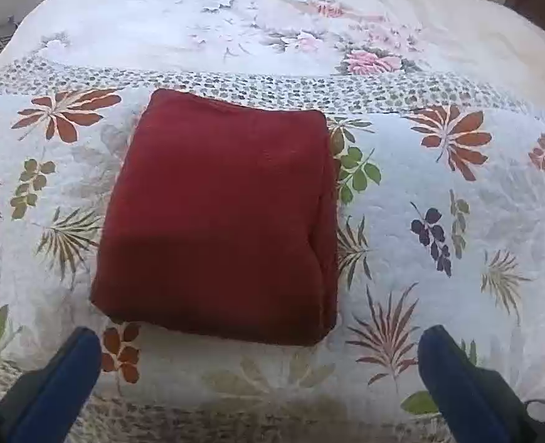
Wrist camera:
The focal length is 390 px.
Q: Can you tell how far the surface at (164, 166) is from the camera (centimetres)?
A: 39.1 centimeters.
Q: Can you tell how far the surface at (414, 68) is from the camera (centimetres)?
A: 86.5 centimeters.
Q: Can you tell how far the surface at (59, 19) is from the camera (centimetres)?
A: 106.8 centimeters.
Q: Can you tell how far the surface at (539, 50) is from the camera (centimetres)?
A: 86.5 centimeters.
Q: Can you tell how far the surface at (217, 186) is from the camera (centimetres)?
A: 37.8 centimeters.
